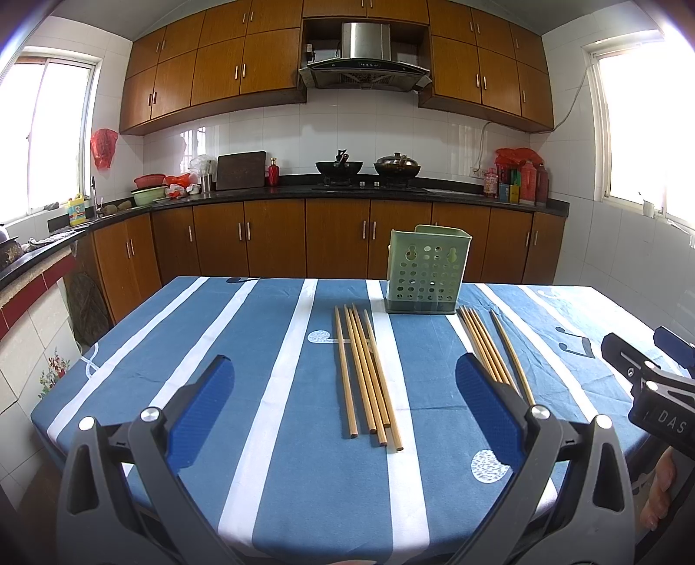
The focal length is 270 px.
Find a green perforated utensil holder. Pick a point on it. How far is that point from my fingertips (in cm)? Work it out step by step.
Where the fingertips would meet: at (346, 353), depth ≈ 13.1 cm
Green perforated utensil holder: at (428, 257), depth ≈ 41.7 cm
Ahead = object depth − fingertip depth = 41.7 − 13.1 = 28.6 cm
Right of the fingertips ≈ 13.2 cm
Down from the fingertips ≈ -7.6 cm
Straight-line distance = √(ahead² + right² + down²) = √(28.6² + 13.2² + (-7.6)²) = 32.4 cm
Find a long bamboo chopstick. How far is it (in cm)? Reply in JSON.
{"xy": [353, 340], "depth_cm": 37.2}
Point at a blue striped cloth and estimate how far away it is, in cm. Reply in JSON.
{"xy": [278, 475], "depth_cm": 18.0}
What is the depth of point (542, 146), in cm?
163.4
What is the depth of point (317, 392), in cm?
28.3
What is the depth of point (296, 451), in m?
0.207
